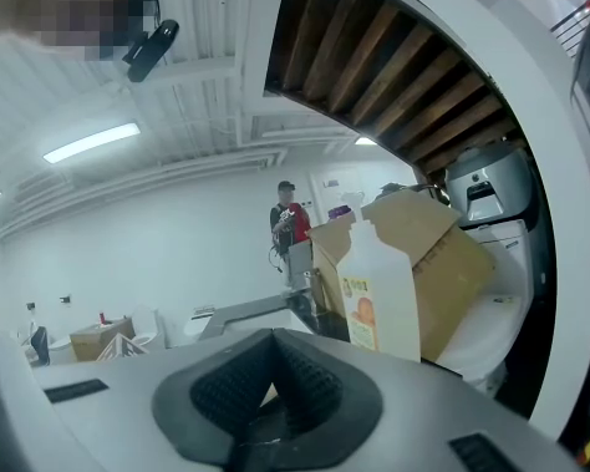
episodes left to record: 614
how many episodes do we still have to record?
There are 614 episodes left to record.
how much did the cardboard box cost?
The photo doesn't show what the box cost, so I can't tell.
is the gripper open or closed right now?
Can't tell from this view
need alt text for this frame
Fisheye view of a white-walled room with a plastic jug, a cardboard box and a person in a cap in the background.
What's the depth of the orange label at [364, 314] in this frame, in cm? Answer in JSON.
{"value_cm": 23}
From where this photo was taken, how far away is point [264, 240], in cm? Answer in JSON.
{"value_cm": 287}
